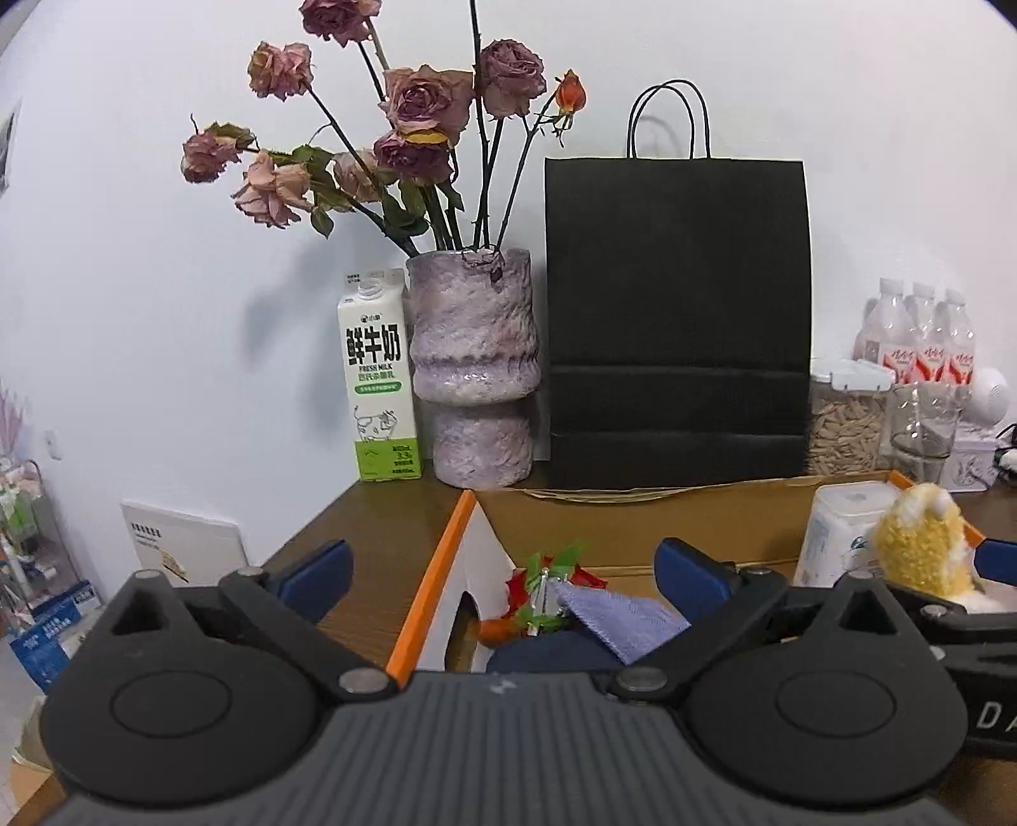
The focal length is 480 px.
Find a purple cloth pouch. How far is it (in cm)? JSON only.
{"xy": [617, 620], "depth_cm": 22.6}
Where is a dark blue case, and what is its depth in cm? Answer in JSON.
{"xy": [547, 655], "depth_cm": 20.6}
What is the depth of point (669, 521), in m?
0.312
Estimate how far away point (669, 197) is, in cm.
38.4
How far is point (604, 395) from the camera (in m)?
0.442
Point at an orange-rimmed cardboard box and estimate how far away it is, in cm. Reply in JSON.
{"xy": [433, 598], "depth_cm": 20.9}
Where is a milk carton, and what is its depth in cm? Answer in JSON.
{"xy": [382, 382], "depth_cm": 50.2}
